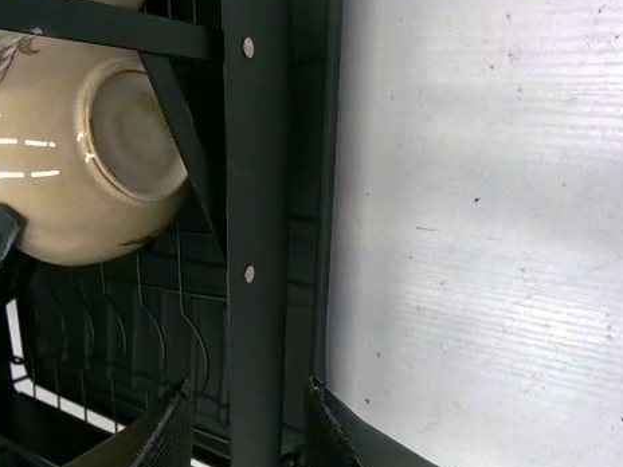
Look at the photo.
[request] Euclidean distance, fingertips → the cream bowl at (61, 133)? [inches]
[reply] 5.4 in
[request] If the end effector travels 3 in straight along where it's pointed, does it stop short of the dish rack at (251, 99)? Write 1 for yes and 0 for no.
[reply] 1
